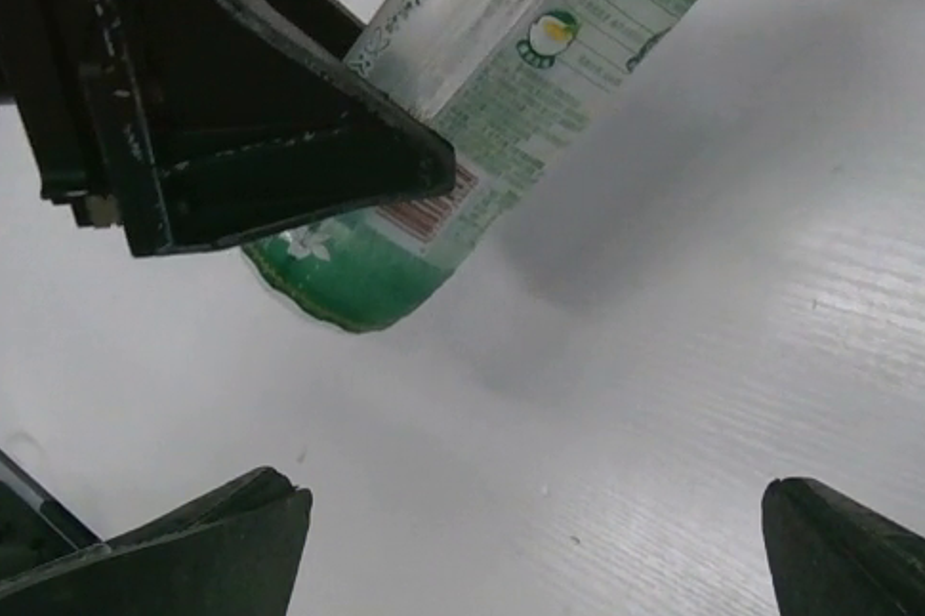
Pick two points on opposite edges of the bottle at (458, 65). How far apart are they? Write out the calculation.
Actual size ≈ 6.0 cm
Opposite edges: (386, 3), (559, 153)
Size in pixels = √((559 - 386)² + (153 - 3)²) = 229 px
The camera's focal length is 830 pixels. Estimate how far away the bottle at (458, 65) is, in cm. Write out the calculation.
Depth = focal length · actual size / size in pixels = 830 · 6.0 / 229 = 21.7 cm
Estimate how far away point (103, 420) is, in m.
0.50
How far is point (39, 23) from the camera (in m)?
0.17
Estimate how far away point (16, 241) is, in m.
0.58
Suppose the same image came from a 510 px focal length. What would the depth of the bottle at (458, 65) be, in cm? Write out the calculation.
Depth = focal length · actual size / size in pixels = 510 · 6.0 / 229 = 13.4 cm
